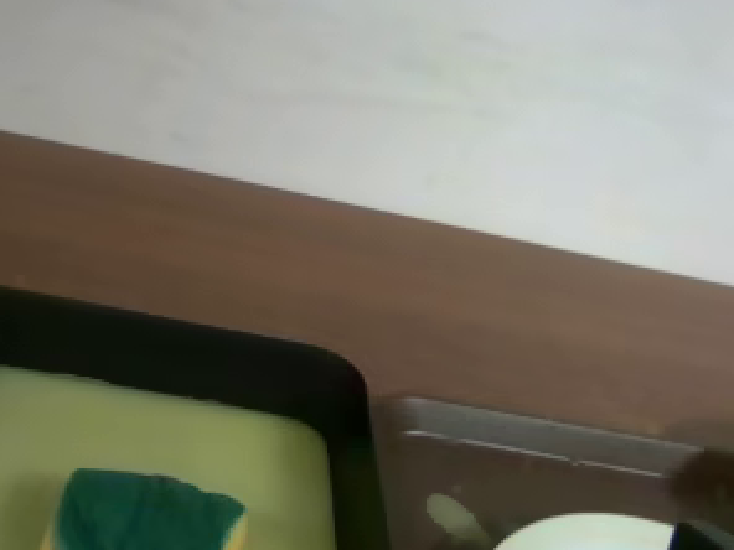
**Question:** If you stretched a string from point x=209, y=484 straight to point x=628, y=350, how long would it be? A rough figure will do. Say it as you would aloud.
**Answer:** thirty-three centimetres

**Question:** Find the difference in distance from the camera, point x=628, y=350 versus point x=209, y=484. A rough figure will do. Say it as you would aloud.
**Answer:** twenty-three centimetres

**Question:** Which of point x=593, y=439 or point x=450, y=491 is the shorter distance from the camera?
**Answer:** point x=450, y=491

**Question:** Point x=593, y=439 from point x=450, y=491, distance? A rough figure will do. Say it as you would aloud.
**Answer:** ten centimetres

**Question:** camera to point x=45, y=216 distance pls
A rough figure will do. Say it as you would aloud.
**Answer:** forty-nine centimetres

**Question:** Along the viewing direction, how far away is point x=380, y=288? A rough figure will do. Say it as you would aloud.
**Answer:** fifty-four centimetres

